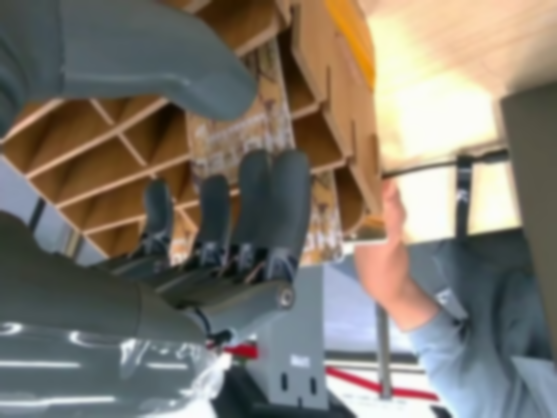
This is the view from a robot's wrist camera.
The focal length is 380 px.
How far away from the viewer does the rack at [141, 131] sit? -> 18.5 cm
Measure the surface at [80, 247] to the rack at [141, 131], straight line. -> 72.6 cm
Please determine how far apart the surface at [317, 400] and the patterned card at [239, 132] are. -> 105.3 cm
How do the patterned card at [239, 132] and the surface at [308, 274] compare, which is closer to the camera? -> the patterned card at [239, 132]
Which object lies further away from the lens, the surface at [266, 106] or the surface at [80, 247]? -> the surface at [80, 247]
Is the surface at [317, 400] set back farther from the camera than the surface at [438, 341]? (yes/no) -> yes
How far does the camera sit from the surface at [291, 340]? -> 108.7 cm
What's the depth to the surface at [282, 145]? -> 14.0 cm
